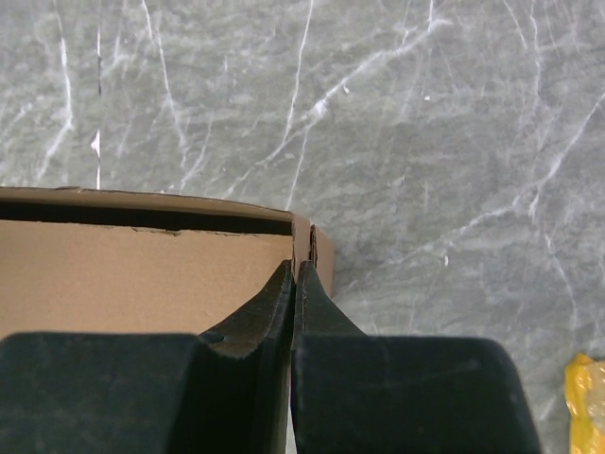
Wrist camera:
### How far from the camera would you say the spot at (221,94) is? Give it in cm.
Around 37.1 cm

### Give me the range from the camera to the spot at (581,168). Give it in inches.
Around 13.0 in

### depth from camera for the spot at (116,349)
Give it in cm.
Around 3.4 cm

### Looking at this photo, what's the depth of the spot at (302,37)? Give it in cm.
Around 36.8 cm

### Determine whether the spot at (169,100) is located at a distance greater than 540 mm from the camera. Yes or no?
No

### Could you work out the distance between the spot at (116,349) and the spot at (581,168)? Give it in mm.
Around 401 mm

